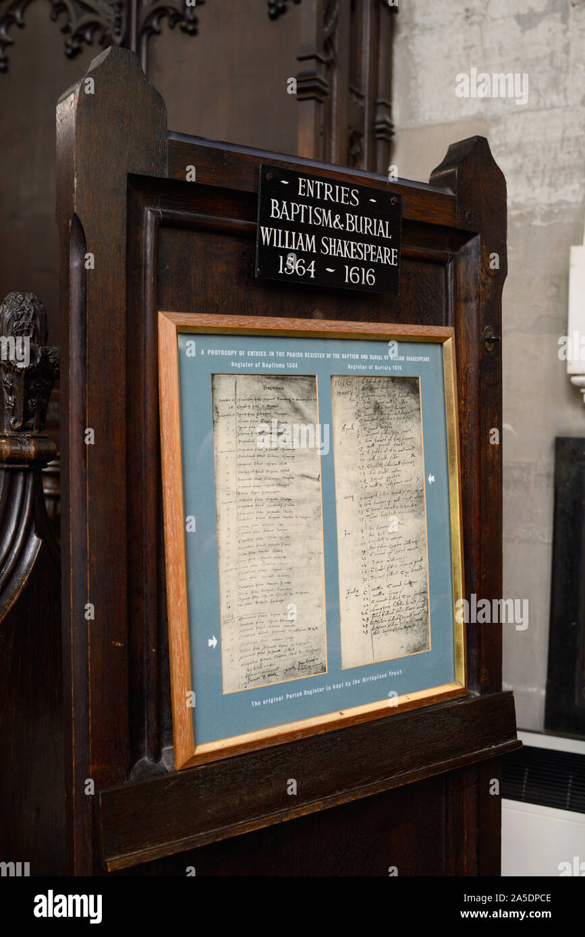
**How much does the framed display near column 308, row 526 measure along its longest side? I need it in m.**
around 0.503 m

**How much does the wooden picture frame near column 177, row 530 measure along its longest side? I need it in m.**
around 0.487 m

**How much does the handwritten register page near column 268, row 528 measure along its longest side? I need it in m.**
around 0.366 m

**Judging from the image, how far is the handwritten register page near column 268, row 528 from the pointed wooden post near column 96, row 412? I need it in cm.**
About 25.5 cm.

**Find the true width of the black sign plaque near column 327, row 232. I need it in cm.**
I'd put it at 18.3 cm.

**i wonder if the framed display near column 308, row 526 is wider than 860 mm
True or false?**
False.

